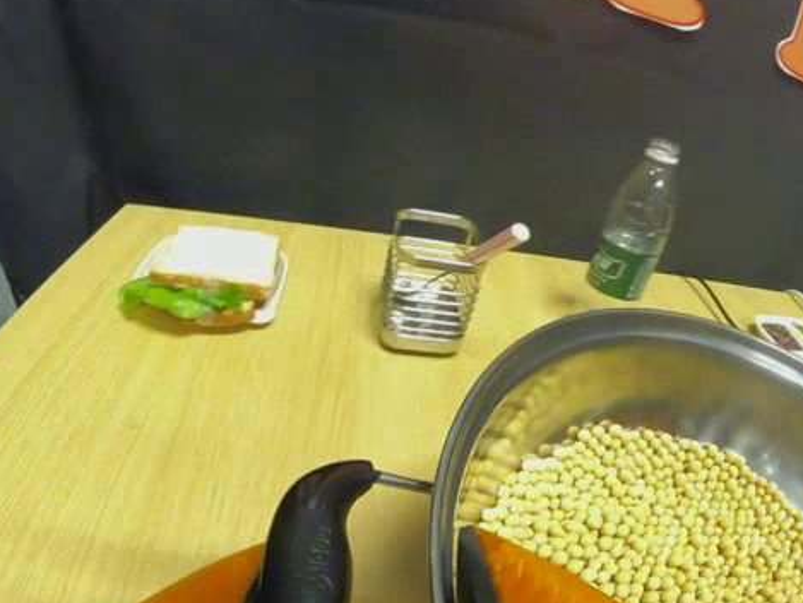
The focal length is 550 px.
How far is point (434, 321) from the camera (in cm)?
46.5
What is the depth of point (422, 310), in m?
0.469
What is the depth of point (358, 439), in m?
0.369
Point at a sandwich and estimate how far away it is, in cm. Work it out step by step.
Position in the image: (213, 269)
Opposite edges: (141, 276), (278, 276)
Apparent span = 278 − 141 = 137 px
Actual span ≈ 11.9 cm
Depth = focal length × actual span ÷ apparent span = 550 × 11.9 ÷ 137 = 47.8 cm
